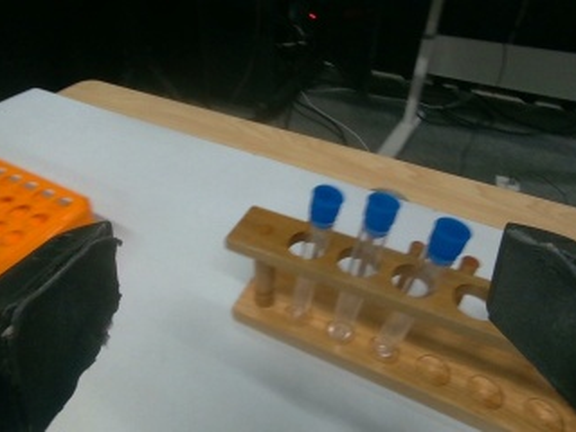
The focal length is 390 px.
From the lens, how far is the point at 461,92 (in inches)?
77.22

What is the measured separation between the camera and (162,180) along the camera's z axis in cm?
40.9

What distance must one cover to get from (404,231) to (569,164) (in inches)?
61.14

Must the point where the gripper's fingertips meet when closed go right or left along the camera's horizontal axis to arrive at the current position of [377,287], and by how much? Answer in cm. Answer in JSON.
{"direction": "right", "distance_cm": 4.4}

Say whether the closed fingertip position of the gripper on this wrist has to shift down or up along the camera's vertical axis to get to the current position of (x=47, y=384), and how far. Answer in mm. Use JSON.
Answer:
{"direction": "down", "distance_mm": 21}

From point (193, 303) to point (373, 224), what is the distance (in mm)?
163

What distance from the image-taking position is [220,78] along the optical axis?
158.8cm

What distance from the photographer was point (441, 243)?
0.586ft

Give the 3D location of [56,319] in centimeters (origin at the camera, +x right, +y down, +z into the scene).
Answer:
(-3.9, 1.7, 6.3)

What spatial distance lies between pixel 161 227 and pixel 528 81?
155.1 centimetres

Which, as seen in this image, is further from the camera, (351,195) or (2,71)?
(2,71)

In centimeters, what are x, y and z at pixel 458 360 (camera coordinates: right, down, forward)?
(10.6, 9.1, 25.1)

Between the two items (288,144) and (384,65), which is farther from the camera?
(384,65)

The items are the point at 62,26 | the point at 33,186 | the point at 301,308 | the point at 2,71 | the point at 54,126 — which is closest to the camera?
the point at 301,308

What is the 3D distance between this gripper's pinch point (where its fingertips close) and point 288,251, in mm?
109

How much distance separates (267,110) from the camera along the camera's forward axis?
1.775 meters

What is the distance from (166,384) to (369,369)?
0.130 m

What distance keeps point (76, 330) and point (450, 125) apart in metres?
1.905

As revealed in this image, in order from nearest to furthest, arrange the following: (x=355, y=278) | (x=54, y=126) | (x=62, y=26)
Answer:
(x=355, y=278), (x=54, y=126), (x=62, y=26)

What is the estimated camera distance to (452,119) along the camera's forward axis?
5.922 feet

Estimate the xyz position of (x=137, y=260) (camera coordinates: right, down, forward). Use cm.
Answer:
(-12.8, 3.8, 32.5)

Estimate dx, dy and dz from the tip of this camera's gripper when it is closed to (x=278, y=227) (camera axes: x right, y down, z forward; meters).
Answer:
(-0.007, 0.001, 0.123)

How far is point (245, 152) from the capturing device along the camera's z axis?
1.608 feet

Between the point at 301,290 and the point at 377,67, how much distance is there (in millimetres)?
2106

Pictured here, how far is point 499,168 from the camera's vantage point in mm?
1529

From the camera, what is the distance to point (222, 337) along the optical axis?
273 millimetres

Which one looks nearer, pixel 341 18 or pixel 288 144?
pixel 288 144
